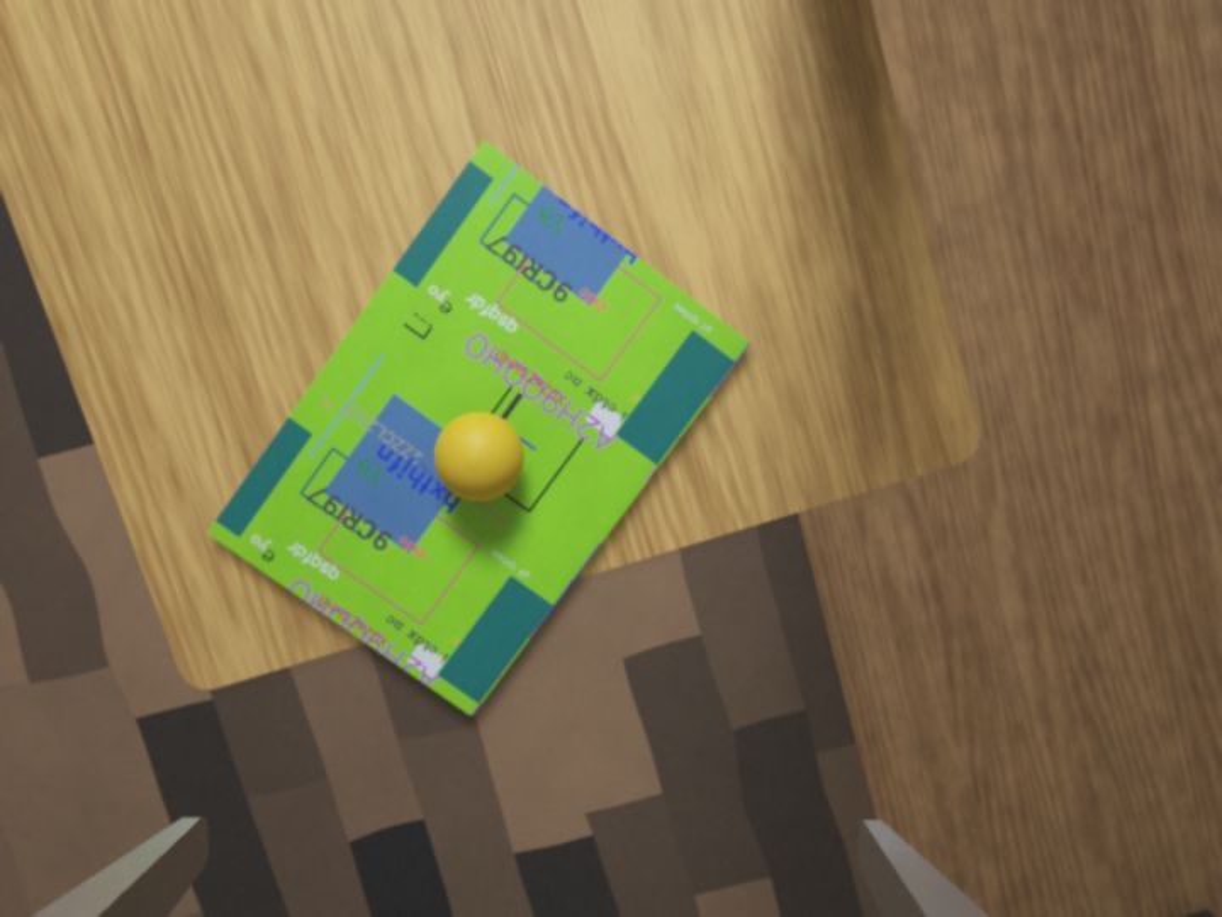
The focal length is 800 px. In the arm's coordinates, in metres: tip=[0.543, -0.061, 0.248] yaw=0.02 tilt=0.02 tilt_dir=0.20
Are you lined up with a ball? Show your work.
Ball: at (479, 455)
Going straight down, the gripper lands at: (576, 507)
Offset right in the image: about -0.043 m
Offset up in the image: about 0.030 m
Image right, in the arm's axes = (cos(yaw), sin(yaw)) = (cos(0.02), sin(0.02)) = (1.000, 0.020)
Image up, in the arm's axes = (-sin(yaw), cos(yaw)) = (-0.020, 1.000)
Move = offset right * image right + offset up * image up = -0.043 * (1.000, 0.020) + 0.030 * (-0.020, 1.000) = (-0.044, 0.029) m
Target = tip + move = (0.543, -0.061) + (-0.044, 0.029) = (0.499, -0.032) m
Length of the move = sqrt((-0.044)^2 + 0.029^2) = 0.053 m
Lined up (within 0.02 m)? 0.053 >= 0.02, so no
